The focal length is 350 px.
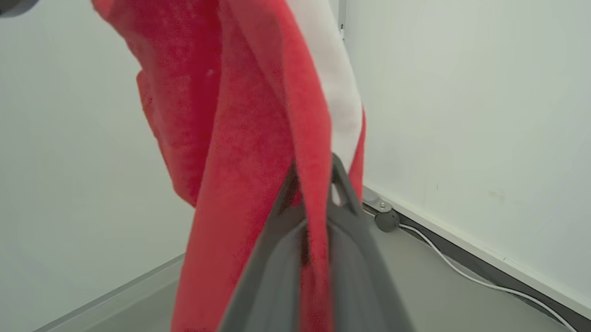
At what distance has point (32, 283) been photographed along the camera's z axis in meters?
0.588

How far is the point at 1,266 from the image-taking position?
1.821 feet

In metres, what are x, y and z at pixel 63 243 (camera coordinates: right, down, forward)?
(-0.383, 0.129, 0.601)

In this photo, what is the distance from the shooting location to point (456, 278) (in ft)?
2.311

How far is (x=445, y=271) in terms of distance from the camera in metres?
0.725

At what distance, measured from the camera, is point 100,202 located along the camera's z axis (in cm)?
62.0

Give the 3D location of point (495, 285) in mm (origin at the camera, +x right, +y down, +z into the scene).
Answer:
(393, 233, 694)

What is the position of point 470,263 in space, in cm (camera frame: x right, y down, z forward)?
(36.1, 20.0, 72.9)

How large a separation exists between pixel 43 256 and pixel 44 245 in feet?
0.060

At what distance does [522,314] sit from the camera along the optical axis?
62.7 cm

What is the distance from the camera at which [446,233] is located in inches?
29.69

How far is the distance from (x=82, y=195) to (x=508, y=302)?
775mm

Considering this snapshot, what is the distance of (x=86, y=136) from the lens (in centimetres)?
56.0

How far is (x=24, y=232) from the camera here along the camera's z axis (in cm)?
55.9
